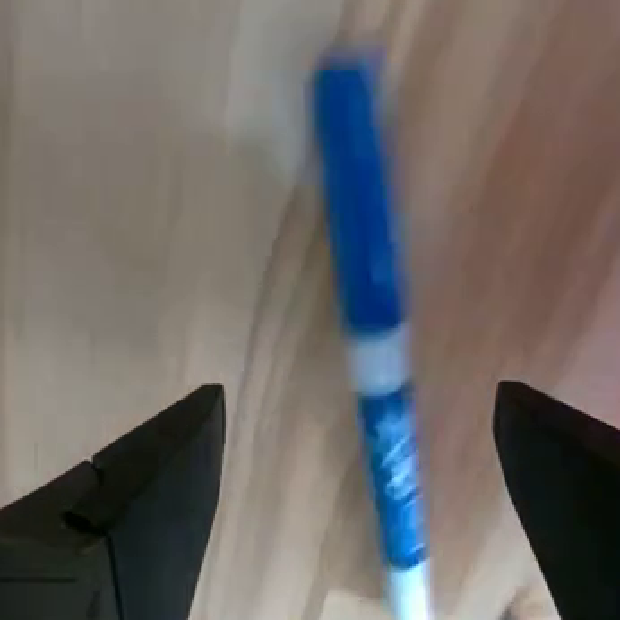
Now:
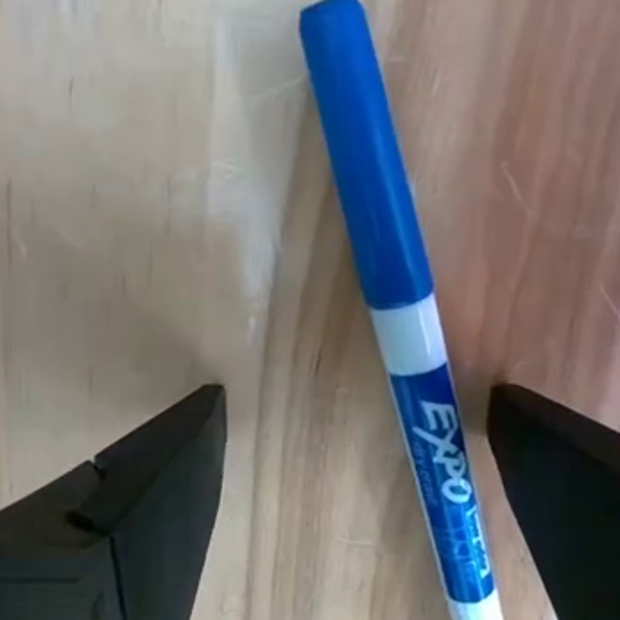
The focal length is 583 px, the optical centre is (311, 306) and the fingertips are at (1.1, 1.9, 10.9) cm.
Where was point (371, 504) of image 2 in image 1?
[330, 477]
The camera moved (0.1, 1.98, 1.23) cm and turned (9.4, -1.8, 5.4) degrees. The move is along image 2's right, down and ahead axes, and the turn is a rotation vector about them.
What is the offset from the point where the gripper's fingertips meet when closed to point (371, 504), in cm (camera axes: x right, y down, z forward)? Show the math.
In image 1: (330, 477)
Lens distortion: small
Corrected for the turn = (330, 477) rotated by (-9.4, 1.8, -5.4) degrees = (372, 584)
Parallax in y = 584 − 504 = 80 px
Pixels from centre = 584 − 306 = 278 px
Depth = (focal length × move down − pixels from centre × move ahead) ÷ parallax = (583 × 1.98 − 278 × 1.23) ÷ 80 = (1154.34 − 341.94) ÷ 80 = 812.4 ÷ 80 = 10.2 cm
Right of the camera = (x − centre x) × depth ÷ focal length = (371 − 311) × 10.2 ÷ 583 = 1.0 cm
Down from the camera = (y − centre y) × depth ÷ focal length = (504 − 306) × 10.2 ÷ 583 = 3.5 cm
Offset = (right, down, depth) − fingertips = (1.0, 3.5, 10.2) − (1.1, 1.9, 10.9) = (-0.1, 1.6, -0.7) cm
Between the fingers? maybe
